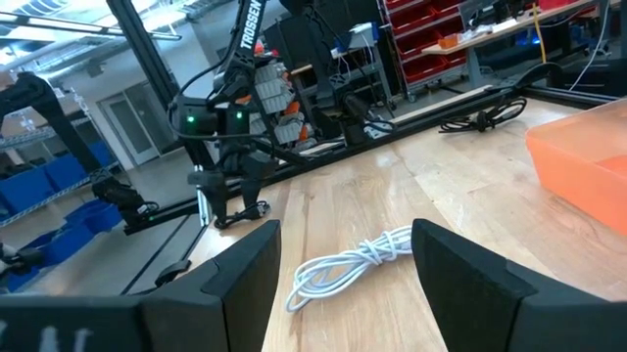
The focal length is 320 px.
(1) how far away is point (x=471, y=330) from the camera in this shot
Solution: about 7.2 centimeters
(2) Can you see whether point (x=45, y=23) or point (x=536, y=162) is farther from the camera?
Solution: point (x=45, y=23)
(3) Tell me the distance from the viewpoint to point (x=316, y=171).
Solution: about 73.9 centimeters
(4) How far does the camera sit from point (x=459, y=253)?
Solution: about 7.7 centimeters
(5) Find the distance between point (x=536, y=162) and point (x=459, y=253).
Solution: about 37.7 centimeters
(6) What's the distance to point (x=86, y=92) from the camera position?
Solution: about 408.3 centimeters
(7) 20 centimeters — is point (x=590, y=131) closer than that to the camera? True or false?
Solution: false
